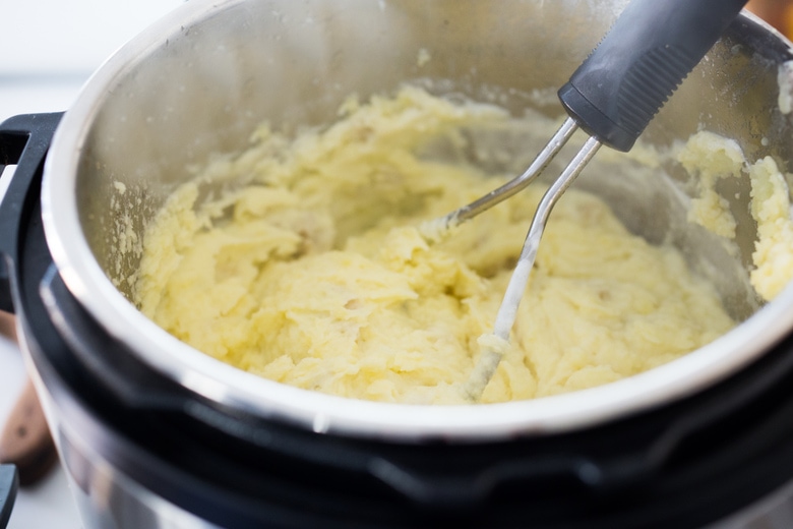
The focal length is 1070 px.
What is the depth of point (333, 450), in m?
0.23
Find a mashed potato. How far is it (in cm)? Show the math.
Pixel: (405, 292)
Edge pixels: (148, 235), (730, 320)
Span in pixels = sqrt((730 - 148)^2 + (320 - 235)^2) = 588 px
Real span ≈ 19.4 cm
Depth = focal length * real span / span in pixels = 1070 * 19.4 / 588 = 35.3 cm
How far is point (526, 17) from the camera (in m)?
0.36
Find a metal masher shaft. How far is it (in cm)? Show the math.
Pixel: (525, 271)
Edge pixels: (470, 397), (590, 136)
Span in pixels = sqrt((590 - 470)^2 + (397 - 136)^2) = 287 px
Real span ≈ 8.5 cm
Depth = focal length * real span / span in pixels = 1070 * 8.5 / 287 = 31.7 cm
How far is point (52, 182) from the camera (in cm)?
26.3
